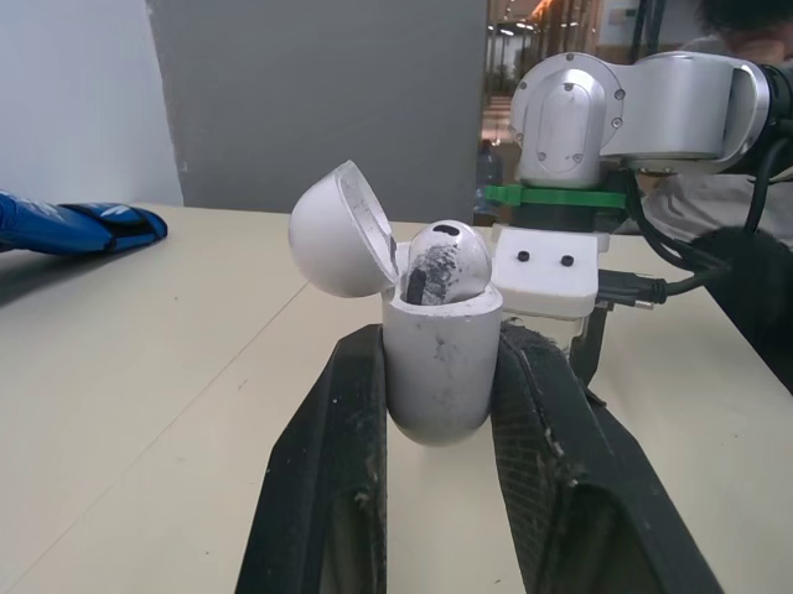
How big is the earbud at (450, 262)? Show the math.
True size ≈ 1.3 cm
Edges: (409, 262), (491, 262)
Size in pixels = 491 - 409 = 82 px
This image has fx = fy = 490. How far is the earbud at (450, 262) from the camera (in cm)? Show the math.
Depth = focal length × true size / size in pixels = 490 × 1.3 / 82 = 7.8 cm
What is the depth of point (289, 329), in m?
0.390
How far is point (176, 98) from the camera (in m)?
0.823
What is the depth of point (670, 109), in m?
0.211
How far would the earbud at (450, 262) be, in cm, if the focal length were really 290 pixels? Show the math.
Depth = focal length × true size / size in pixels = 290 × 1.3 / 82 = 4.6 cm
